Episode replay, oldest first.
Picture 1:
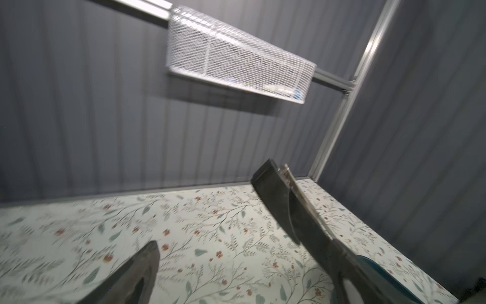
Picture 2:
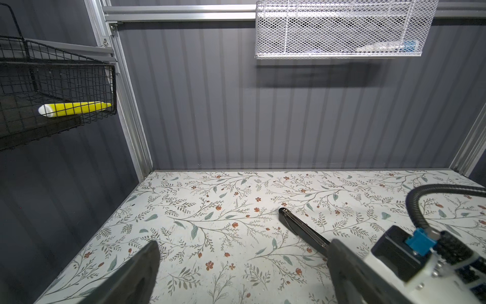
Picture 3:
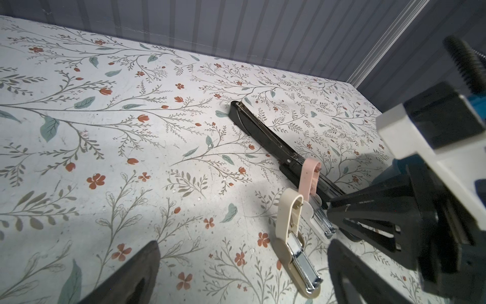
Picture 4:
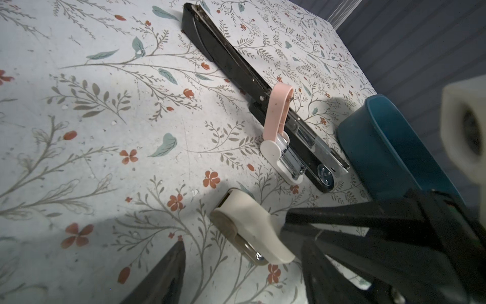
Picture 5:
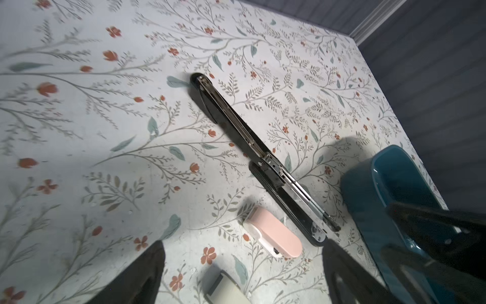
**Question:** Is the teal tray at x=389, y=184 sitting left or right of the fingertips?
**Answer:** right

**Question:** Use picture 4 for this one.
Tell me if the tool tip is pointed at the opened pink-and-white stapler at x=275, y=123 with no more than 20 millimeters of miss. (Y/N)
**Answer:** N

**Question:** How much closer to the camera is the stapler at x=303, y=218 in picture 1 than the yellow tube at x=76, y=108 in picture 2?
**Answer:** 125 millimeters

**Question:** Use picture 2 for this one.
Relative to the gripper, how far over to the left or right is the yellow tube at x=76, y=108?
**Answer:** left 250 millimeters

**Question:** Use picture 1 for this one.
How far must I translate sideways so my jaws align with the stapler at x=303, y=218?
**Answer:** right 47 millimeters

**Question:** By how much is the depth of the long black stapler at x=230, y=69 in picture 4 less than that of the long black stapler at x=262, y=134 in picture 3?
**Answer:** 74 millimeters

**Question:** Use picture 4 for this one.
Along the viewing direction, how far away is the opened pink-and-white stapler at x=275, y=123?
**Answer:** 173 millimeters

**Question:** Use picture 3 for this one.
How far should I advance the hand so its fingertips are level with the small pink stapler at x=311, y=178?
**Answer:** 114 millimeters

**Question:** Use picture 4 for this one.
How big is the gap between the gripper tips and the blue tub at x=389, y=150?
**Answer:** 255 millimeters

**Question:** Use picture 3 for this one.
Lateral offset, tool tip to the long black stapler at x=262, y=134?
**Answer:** right 36 millimeters

